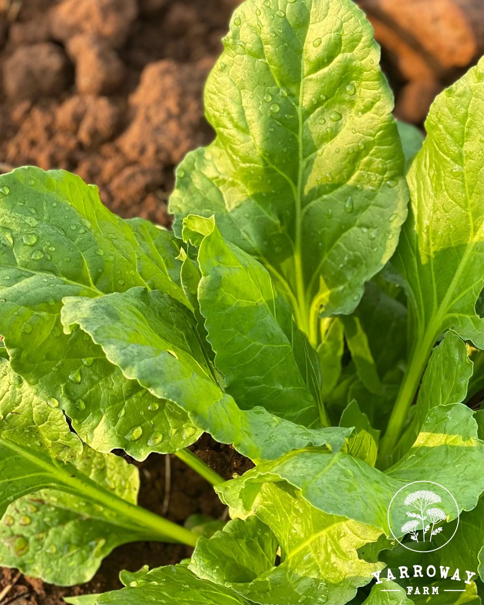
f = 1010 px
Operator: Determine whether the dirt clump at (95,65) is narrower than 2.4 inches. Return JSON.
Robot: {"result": true}
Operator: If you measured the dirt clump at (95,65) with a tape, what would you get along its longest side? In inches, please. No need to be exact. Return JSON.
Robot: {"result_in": 2}
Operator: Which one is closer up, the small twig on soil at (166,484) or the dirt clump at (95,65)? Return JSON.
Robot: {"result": "small twig on soil"}
